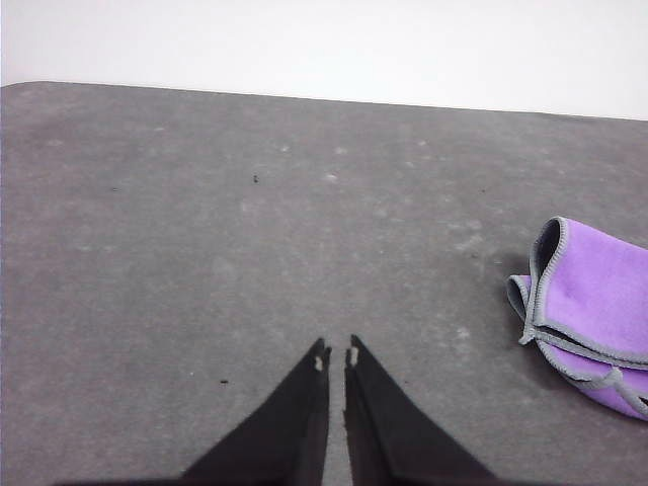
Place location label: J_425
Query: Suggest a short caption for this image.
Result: Gripper near a purple cloth
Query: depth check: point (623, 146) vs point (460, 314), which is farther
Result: point (623, 146)
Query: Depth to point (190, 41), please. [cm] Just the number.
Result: 64.4
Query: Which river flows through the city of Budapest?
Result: The Danube flows through Budapest.
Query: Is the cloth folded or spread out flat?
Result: Folded
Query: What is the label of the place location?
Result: J_425
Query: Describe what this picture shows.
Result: A purple cloth with grey edging lies on a dark grey surface at the right, with the dark tips of a gripper at the bottom and a white background behind.
